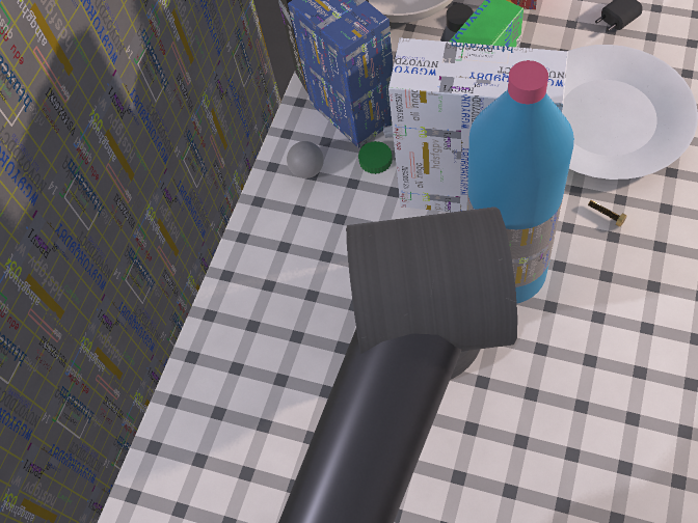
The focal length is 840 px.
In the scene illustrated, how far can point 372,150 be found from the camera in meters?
0.988

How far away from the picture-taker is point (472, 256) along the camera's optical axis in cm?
52.8

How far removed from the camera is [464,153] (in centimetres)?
84.5

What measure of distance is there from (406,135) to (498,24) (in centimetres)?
15.0

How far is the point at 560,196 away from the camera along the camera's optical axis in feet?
2.419

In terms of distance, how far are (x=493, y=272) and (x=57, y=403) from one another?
2.877 feet

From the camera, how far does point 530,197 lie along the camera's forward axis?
70.6 cm

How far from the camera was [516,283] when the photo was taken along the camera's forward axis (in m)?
0.844

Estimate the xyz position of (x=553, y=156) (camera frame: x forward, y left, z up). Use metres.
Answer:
(0.677, -0.166, 0.086)

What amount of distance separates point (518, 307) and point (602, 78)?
0.328 m

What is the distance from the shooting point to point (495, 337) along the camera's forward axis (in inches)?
21.46

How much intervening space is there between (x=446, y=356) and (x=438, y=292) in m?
0.048

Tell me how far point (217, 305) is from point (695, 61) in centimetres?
64.6

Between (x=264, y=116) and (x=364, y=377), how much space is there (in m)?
1.261

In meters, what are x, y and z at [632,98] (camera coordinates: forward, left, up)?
(0.994, -0.339, 0.196)

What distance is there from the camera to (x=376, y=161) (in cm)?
98.0

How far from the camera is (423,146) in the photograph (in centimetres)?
85.0

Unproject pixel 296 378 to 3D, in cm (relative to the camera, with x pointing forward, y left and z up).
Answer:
(87.3, 5.4, -12.1)
